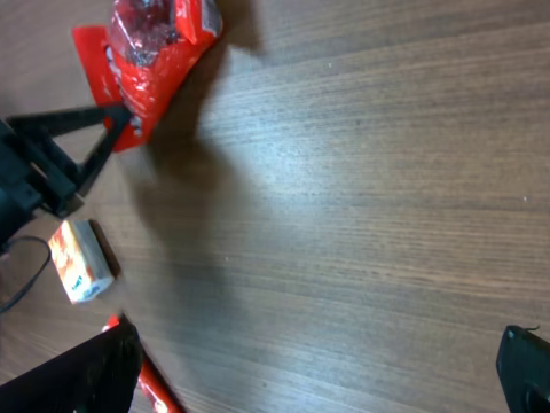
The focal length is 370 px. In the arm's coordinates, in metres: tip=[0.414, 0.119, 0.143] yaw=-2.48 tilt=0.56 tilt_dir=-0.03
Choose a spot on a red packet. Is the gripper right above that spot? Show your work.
Red packet: at (141, 53)
Where the gripper would land: (427, 243)
Offset right in the image ≈ -0.201 m
Offset up in the image ≈ 0.132 m
Image right, in the arm's axes = (cos(yaw), sin(yaw)) = (cos(-2.48), sin(-2.48)) = (-0.789, -0.614)
Image up, in the arm's axes = (-sin(yaw), cos(yaw)) = (0.614, -0.789)
Move = offset right * image right + offset up * image up = -0.201 * (-0.789, -0.614) + 0.132 * (0.614, -0.789) = (0.240, 0.019) m
Goal = tip + move = (0.414, 0.119) + (0.240, 0.019) = (0.654, 0.138) m
Distance to move = sqrt(0.240^2 + 0.019^2) = 0.241 m
Lined up (within 0.02 m)? 0.241 >= 0.02, so no
